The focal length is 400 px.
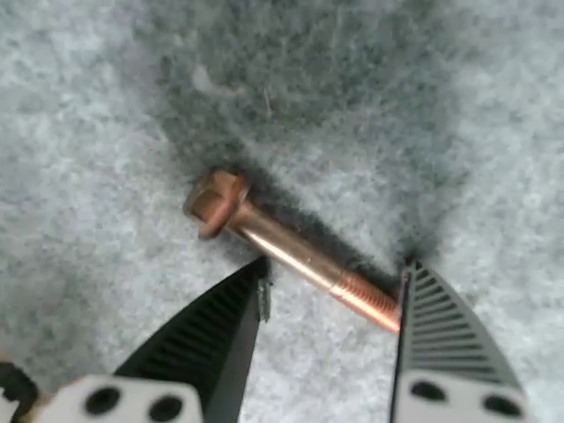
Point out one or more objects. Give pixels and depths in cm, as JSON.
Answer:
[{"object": "copper hex-flange bolt", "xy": [282, 247], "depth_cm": 11.6}, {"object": "grey felt mat", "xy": [88, 133], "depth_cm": 11.1}]

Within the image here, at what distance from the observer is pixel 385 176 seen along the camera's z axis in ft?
0.36

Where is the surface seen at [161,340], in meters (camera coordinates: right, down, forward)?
(-0.029, 0.031, 0.096)

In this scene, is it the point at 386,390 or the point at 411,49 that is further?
the point at 386,390

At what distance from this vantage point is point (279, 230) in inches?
4.56

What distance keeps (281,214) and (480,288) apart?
2.59 inches

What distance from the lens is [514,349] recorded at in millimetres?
131

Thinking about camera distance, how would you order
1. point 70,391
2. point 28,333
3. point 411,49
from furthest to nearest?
point 28,333 > point 411,49 > point 70,391

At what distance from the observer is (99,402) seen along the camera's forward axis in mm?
75

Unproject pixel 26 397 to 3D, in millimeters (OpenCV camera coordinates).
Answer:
(-92, 67, 142)

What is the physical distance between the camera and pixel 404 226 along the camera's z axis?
0.384ft

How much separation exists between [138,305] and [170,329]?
0.04 m

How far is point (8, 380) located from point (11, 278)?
0.04m

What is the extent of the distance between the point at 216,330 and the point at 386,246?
0.06 metres

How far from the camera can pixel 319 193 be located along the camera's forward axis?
0.376ft

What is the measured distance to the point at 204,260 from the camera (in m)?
0.13

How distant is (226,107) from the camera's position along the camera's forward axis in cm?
10.6
